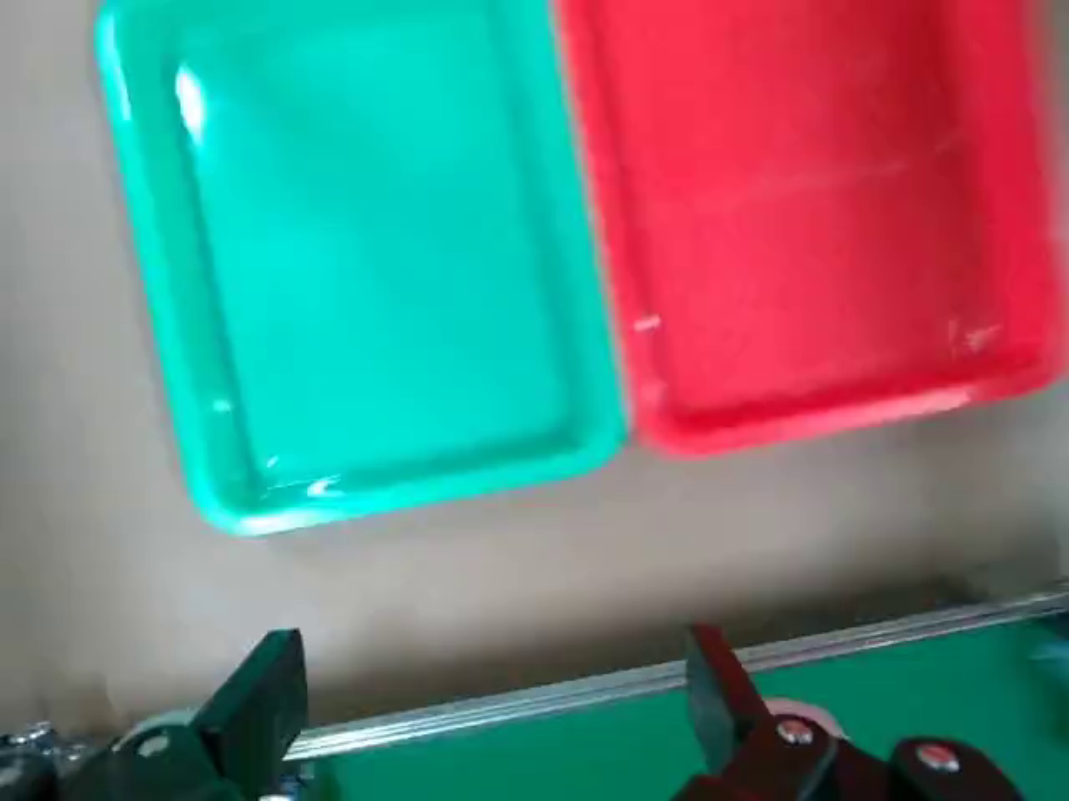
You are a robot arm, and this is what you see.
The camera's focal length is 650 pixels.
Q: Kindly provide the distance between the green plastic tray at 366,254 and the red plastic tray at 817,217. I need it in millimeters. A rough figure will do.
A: 281 millimetres.
